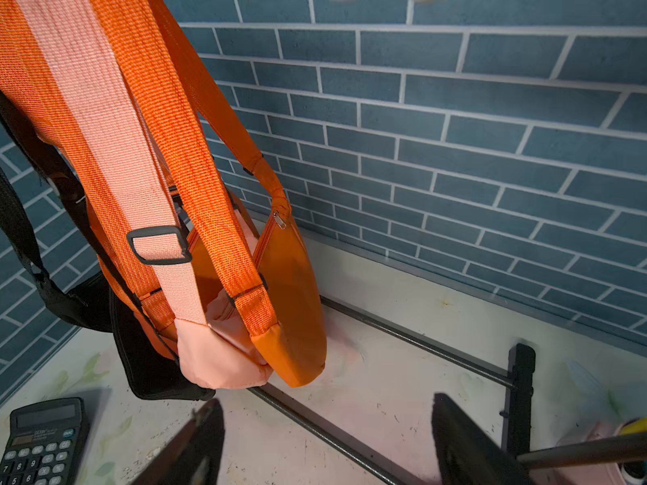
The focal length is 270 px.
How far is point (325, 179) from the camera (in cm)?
54.3
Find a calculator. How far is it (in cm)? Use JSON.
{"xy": [47, 427], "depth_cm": 43.3}
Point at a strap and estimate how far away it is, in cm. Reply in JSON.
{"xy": [125, 17], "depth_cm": 13.9}
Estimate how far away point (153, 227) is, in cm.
19.8
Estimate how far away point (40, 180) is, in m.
0.492
